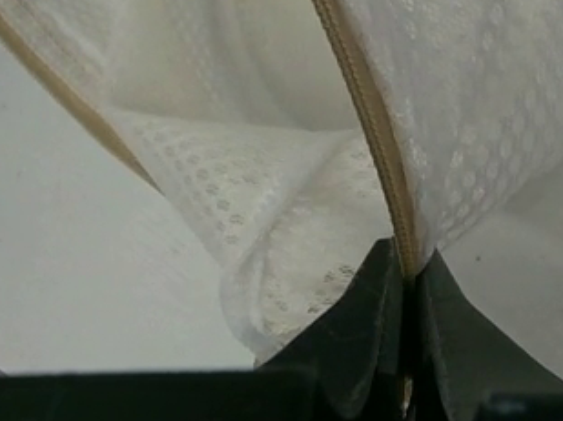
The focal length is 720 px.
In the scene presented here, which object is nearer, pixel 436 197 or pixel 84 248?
pixel 436 197

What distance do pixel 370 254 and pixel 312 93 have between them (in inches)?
4.95

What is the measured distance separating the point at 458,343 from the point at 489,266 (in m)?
0.172

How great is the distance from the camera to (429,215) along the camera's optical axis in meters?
0.119

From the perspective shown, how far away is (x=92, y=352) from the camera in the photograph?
14.45 inches

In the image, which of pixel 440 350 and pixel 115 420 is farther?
pixel 440 350

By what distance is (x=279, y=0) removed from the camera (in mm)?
239

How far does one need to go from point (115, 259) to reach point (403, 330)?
26.4 centimetres

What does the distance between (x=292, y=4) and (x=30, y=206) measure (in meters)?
0.183

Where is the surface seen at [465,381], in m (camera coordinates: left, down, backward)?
(-0.019, 0.018, -0.075)

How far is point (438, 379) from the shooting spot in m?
0.077

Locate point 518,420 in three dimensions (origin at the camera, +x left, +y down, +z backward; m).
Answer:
(-0.011, 0.010, -0.032)

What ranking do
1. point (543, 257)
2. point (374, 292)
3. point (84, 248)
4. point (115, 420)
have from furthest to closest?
point (84, 248)
point (543, 257)
point (374, 292)
point (115, 420)

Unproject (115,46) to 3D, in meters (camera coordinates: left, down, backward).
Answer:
(0.046, -0.047, -0.211)

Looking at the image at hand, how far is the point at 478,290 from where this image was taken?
0.842 ft

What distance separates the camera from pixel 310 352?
8.7 centimetres

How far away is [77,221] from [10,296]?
0.066 meters

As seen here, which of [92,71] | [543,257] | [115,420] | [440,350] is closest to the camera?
[115,420]

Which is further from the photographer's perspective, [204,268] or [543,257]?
[204,268]

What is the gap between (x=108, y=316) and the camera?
355 millimetres

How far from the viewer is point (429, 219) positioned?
11.9 centimetres

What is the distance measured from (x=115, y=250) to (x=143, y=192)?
34 mm

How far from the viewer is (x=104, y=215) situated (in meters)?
0.338
